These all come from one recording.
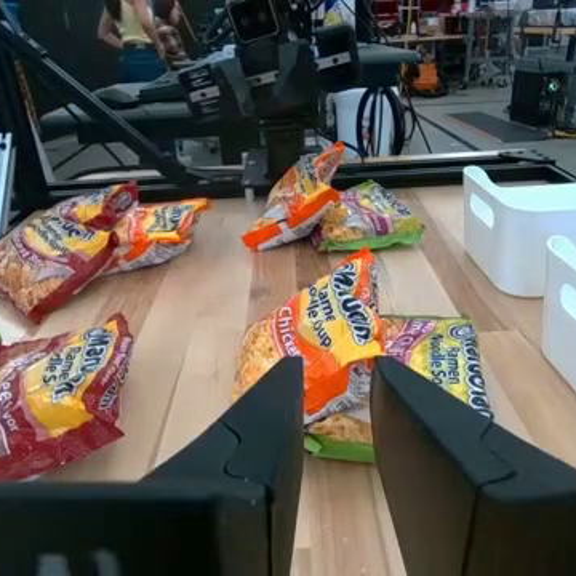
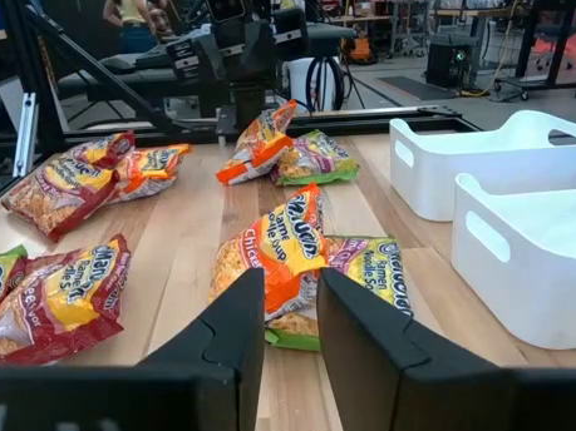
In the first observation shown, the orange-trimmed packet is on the left.
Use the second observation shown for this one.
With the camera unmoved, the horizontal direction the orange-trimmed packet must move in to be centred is right.
